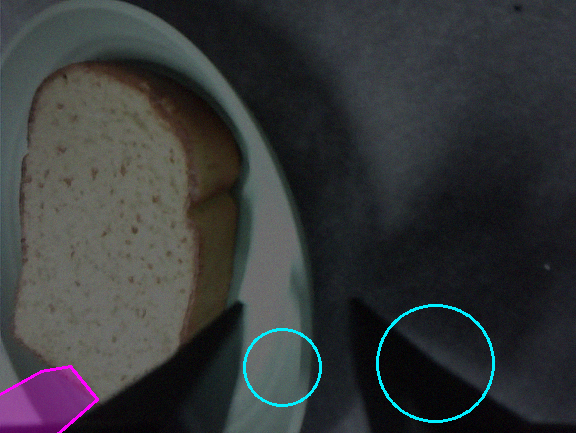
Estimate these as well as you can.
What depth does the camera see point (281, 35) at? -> Maybe 0.127 meters.
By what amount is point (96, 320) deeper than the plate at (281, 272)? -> It's 0.037 meters deeper.
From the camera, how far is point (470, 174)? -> It's roughly 0.105 meters from the lens.
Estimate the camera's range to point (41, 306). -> Somewhere near 0.190 meters.
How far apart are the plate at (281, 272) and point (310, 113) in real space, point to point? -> Somewhere around 0.052 meters.
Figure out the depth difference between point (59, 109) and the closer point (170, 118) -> It's 0.030 meters farther away.
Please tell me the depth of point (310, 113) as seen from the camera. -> That's 0.126 meters.
